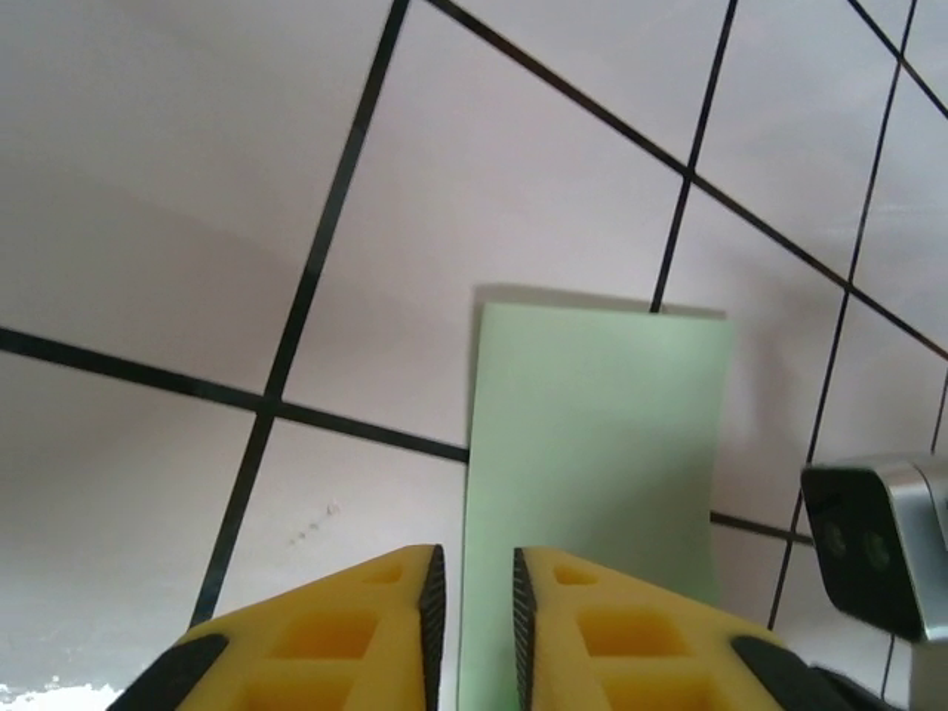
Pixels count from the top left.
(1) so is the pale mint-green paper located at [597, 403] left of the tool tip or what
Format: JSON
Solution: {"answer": false}
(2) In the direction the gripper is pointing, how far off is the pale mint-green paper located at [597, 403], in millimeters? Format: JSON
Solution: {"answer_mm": 76}
